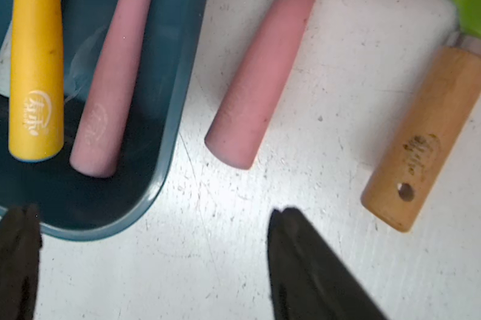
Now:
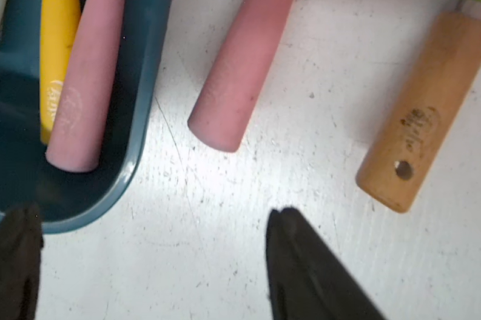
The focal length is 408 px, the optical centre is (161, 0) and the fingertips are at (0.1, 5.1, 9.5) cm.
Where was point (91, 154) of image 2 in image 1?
[111, 162]
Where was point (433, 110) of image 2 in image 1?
[434, 136]
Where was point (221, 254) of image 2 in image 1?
[230, 267]
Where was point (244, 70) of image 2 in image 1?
[258, 93]
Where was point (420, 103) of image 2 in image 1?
[422, 130]
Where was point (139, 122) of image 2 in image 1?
[169, 139]
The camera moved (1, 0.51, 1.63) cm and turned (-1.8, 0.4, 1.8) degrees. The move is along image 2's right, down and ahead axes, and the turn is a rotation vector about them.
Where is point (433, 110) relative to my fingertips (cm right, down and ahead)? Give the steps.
Same point in image 1: (434, 136)
Lens distortion: small
Corrected for the turn = (434, 136) rotated by (1.8, -0.4, -1.8) degrees = (431, 113)
Parallax in y = 113 - 110 = 3 px, too small to triangulate
Depth ≈ 16.8 cm
Right of the camera ≈ 11.2 cm
Down from the camera ≈ 4.2 cm
Offset = (right, down, depth) - fingertips = (11.2, 4.2, 16.8) - (0.1, 5.1, 9.5) = (11.1, -0.9, 7.3) cm
Between the fingers? no
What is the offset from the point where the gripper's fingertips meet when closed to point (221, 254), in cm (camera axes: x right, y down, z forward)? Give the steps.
Same point in image 1: (230, 267)
Lens distortion: small
Corrected for the turn = (230, 267) rotated by (1.8, -0.4, -1.8) degrees = (234, 247)
Parallax in x = 234 - 221 = 13 px
Pixels from centre = 234 - 161 = 73 px
Depth = (focal length · move right - pixels from centre · move ahead) / parallax = (408 · 1 - 73 · 1.63) / 13 = (408 - 118.99) / 13 = 289.01 / 13 = 22.2 cm
Right of the camera ≈ 3.2 cm
Down from the camera ≈ 12.9 cm
Offset = (right, down, depth) - fingertips = (3.2, 12.9, 22.2) - (0.1, 5.1, 9.5) = (3.1, 7.8, 12.7) cm
Between the fingers? no
